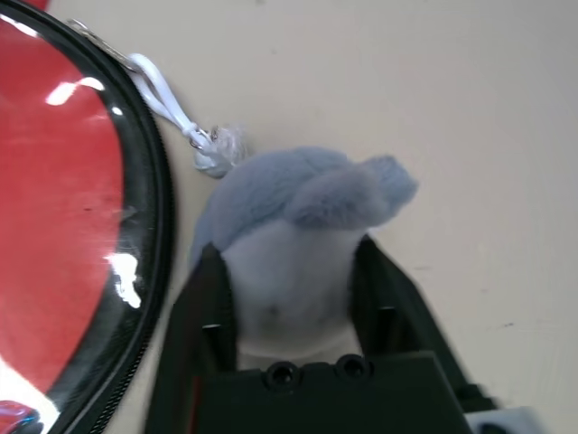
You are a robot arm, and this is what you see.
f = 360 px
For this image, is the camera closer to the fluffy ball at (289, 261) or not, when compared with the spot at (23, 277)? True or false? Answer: true
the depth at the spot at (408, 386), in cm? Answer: Maybe 6.3 centimetres.
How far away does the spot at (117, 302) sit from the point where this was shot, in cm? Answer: The camera is 15.6 centimetres from the spot at (117, 302).
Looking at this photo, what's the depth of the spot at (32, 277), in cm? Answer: 14.9 centimetres from the camera.
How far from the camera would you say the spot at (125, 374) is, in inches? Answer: Its depth is about 6.0 inches.
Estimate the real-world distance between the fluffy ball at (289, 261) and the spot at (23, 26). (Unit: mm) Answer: They're about 152 millimetres apart.
